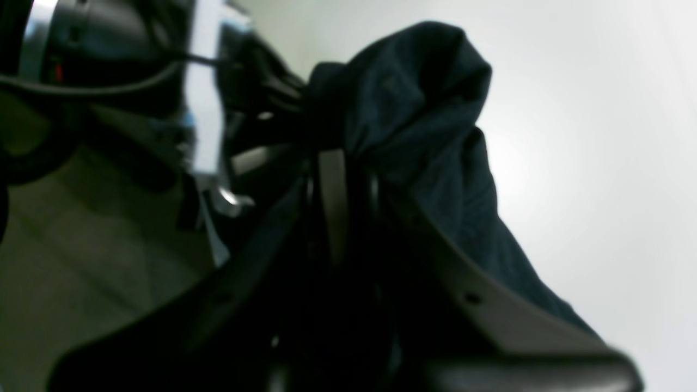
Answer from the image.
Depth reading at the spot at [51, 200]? 38.7 inches
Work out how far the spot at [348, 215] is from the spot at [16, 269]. 53.4 inches
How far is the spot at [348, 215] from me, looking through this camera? 4.0 inches
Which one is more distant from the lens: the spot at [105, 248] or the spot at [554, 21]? the spot at [105, 248]
